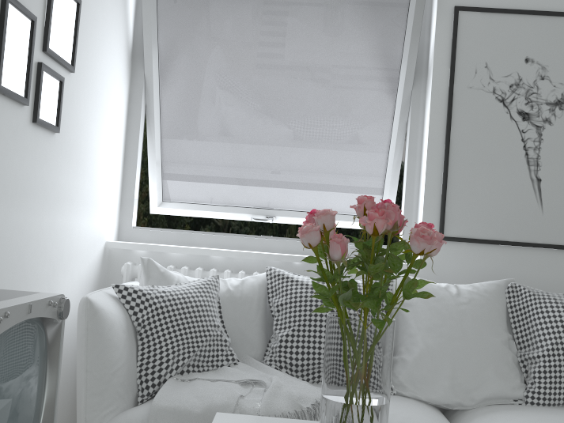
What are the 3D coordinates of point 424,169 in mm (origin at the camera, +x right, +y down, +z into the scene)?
(655, -193, 3257)

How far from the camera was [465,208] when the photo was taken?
320cm

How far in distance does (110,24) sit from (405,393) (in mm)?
1927

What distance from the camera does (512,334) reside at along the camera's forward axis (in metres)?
2.78

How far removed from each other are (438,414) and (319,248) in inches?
41.4

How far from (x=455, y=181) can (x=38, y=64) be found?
1883 millimetres

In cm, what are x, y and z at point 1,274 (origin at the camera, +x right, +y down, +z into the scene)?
(-83, 19, 204)

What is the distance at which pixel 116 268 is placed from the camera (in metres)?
3.23

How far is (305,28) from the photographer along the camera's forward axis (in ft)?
10.8

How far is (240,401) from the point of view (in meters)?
2.17

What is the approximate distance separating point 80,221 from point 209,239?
758 millimetres

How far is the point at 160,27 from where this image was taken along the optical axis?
3324 mm

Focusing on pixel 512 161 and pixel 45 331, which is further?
pixel 512 161

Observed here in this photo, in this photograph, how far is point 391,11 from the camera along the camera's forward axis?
3.24 m

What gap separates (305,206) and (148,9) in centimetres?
128

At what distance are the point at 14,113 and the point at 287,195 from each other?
1857mm

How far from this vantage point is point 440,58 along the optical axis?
324cm

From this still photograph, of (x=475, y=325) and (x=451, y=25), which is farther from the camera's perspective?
(x=451, y=25)

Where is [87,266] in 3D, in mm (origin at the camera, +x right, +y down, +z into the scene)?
(-812, 228, 2900)

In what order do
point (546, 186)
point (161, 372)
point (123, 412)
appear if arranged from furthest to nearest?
point (546, 186)
point (161, 372)
point (123, 412)

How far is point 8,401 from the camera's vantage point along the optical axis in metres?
1.19

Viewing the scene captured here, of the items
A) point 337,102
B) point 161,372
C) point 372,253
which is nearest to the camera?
point 372,253

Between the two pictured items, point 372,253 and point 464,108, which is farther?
point 464,108
